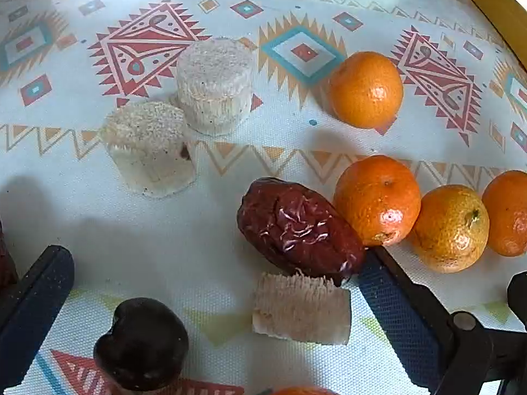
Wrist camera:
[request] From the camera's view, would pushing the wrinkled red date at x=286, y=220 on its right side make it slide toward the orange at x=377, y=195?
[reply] no
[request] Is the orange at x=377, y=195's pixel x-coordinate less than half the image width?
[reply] no
